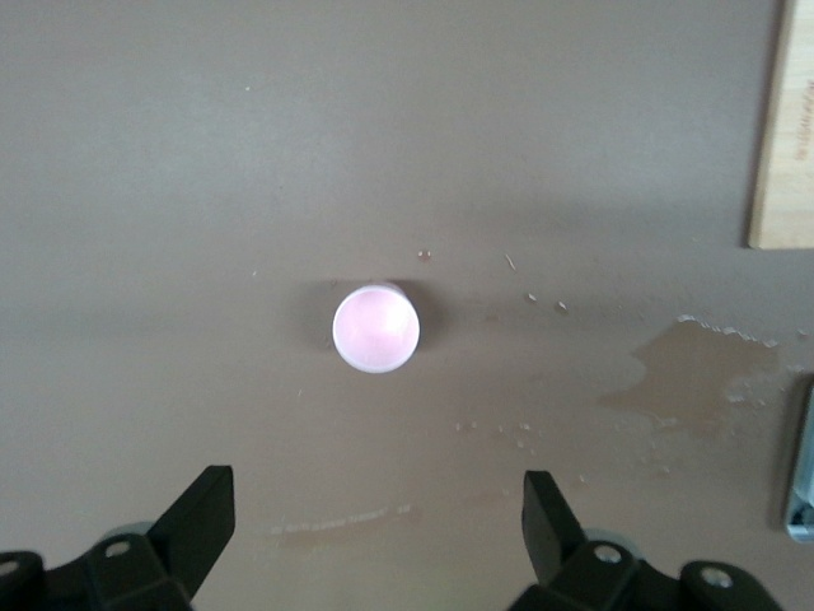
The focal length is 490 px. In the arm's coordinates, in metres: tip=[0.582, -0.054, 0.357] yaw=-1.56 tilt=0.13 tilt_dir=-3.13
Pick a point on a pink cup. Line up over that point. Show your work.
Pink cup: pixel (377, 327)
Spot straight below the gripper: (399, 310)
Error right in the picture ≈ -0.021 m
Error up in the picture ≈ -0.015 m
Picture right, in the arm's axes = (cos(yaw), sin(yaw)) = (cos(-1.56), sin(-1.56)) = (0.011, -1.000)
Picture up, in the arm's axes = (-sin(yaw), cos(yaw)) = (1.000, 0.011)
Move = error right × picture right + error up × picture up = -0.021 × (0.011, -1.000) + (-0.015) × (1.000, 0.011) = (-0.015, 0.021) m
Goal = tip + move = (0.582, -0.054) + (-0.015, 0.021) = (0.567, -0.033) m
Length of the move = √((-0.015)² + 0.021²) = 0.026 m
Lined up already (within 0.02 m)? 0.026 ≥ 0.02, so no
